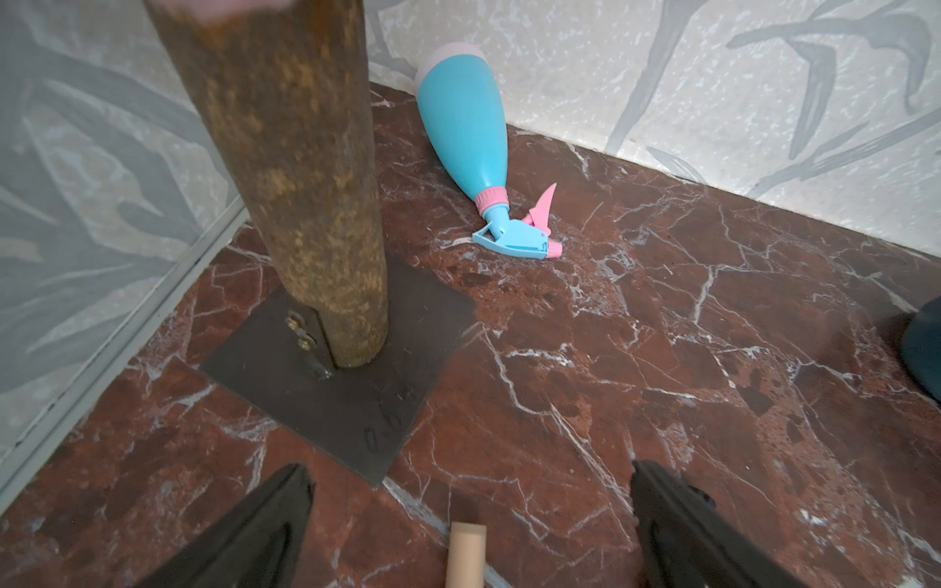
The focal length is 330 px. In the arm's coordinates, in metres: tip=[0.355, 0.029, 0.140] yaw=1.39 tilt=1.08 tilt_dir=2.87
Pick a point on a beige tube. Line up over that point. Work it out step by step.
Beige tube: pixel (468, 535)
Spot straight below the gripper: (433, 507)
Offset right in the image ~ 0.020 m
Offset up in the image ~ -0.014 m
Image right, in the arm's axes = (cos(yaw), sin(yaw)) = (cos(1.39), sin(1.39)) = (0.180, 0.984)
Image up, in the arm's axes = (-sin(yaw), cos(yaw)) = (-0.984, 0.180)
Move = offset right * image right + offset up * image up = 0.020 * (0.180, 0.984) + (-0.014) * (-0.984, 0.180) = (0.017, 0.017) m
New position = tip + move = (0.355, 0.029) + (0.017, 0.017) = (0.372, 0.046) m
Length of the move = sqrt(0.017**2 + 0.017**2) = 0.024 m
Lined up already (within 0.02 m)? 0.024 >= 0.02, so no
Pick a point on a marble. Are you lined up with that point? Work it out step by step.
Marble: pixel (694, 346)
Spot straight below the gripper: (433, 507)
Offset right in the image ~ 0.226 m
Offset up in the image ~ 0.117 m
Image right, in the arm's axes = (cos(yaw), sin(yaw)) = (cos(1.39), sin(1.39)) = (0.180, 0.984)
Image up, in the arm's axes = (-sin(yaw), cos(yaw)) = (-0.984, 0.180)
Move = offset right * image right + offset up * image up = 0.226 * (0.180, 0.984) + 0.117 * (-0.984, 0.180) = (-0.074, 0.243) m
New position = tip + move = (0.355, 0.029) + (-0.074, 0.243) = (0.281, 0.272) m
Length of the move = sqrt((-0.074)**2 + 0.243**2) = 0.254 m
Lined up (within 0.02 m)? 0.254 >= 0.02, so no
